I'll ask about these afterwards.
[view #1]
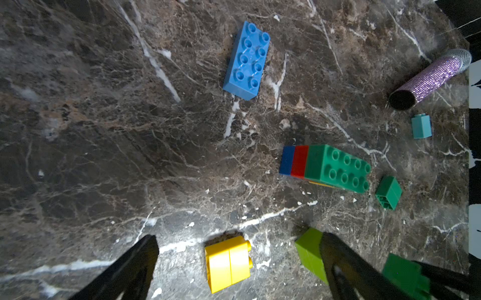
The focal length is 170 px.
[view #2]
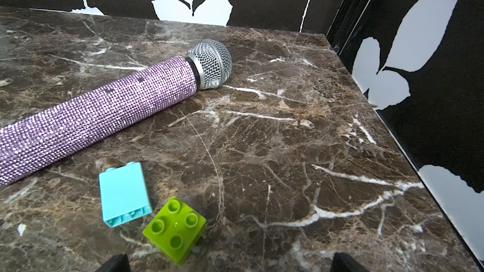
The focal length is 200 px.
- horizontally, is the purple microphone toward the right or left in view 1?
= right
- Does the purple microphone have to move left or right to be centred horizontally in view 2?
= right
